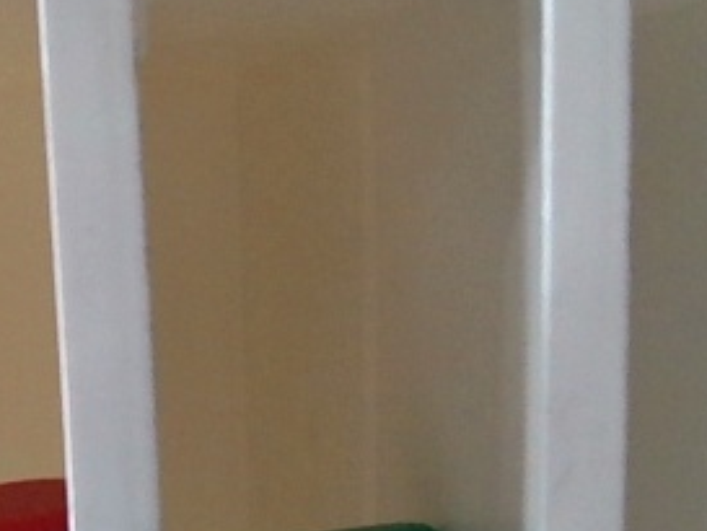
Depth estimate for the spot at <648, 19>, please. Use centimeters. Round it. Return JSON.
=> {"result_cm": 24}
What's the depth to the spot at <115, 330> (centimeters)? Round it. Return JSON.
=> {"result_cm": 13}
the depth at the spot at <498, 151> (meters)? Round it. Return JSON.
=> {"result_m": 0.16}
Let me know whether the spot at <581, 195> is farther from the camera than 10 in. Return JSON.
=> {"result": false}
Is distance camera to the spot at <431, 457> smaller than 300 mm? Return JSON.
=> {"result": true}
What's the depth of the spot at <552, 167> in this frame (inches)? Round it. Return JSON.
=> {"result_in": 6}
